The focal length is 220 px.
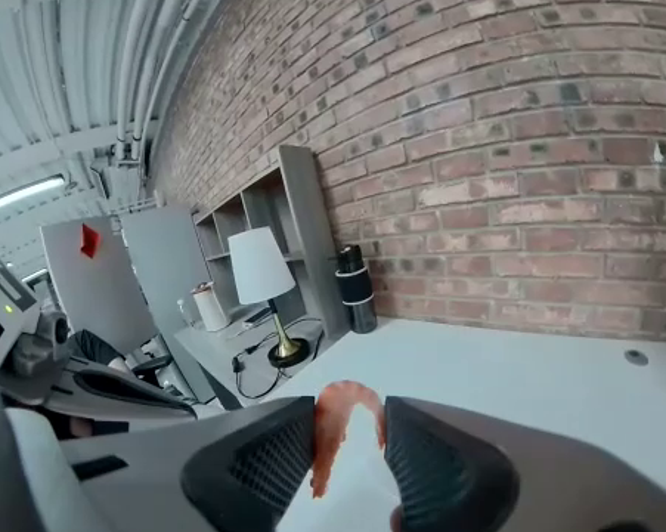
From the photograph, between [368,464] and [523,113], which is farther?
[523,113]

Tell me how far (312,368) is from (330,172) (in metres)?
0.564

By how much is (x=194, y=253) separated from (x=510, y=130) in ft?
5.810

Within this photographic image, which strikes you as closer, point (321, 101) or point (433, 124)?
point (433, 124)

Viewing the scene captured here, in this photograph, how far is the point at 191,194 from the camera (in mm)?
1574

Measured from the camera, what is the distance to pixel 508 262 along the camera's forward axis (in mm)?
411

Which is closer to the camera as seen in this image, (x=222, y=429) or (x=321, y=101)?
(x=222, y=429)

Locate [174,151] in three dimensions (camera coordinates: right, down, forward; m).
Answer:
(-1.332, -0.986, 1.614)

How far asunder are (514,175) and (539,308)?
29.6cm

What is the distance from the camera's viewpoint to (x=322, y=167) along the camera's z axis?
685mm

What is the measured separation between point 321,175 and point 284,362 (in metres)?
0.576

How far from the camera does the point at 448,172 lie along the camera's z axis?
45.2 cm

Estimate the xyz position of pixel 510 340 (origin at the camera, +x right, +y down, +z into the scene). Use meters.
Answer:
(0.404, 0.163, 0.405)

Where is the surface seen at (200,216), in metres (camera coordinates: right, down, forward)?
(-0.726, -0.281, 1.140)

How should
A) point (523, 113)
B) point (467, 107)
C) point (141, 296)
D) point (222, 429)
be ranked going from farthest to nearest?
point (141, 296) → point (467, 107) → point (523, 113) → point (222, 429)

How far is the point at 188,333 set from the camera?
105.7 centimetres

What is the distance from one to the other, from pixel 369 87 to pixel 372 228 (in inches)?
14.92

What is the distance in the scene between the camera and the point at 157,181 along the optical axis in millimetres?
2355

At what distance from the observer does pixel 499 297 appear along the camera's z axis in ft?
1.444

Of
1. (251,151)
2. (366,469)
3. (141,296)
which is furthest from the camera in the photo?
(141,296)

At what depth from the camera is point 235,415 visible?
70mm

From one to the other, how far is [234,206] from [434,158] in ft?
2.710

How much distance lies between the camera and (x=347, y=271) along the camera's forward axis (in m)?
0.586
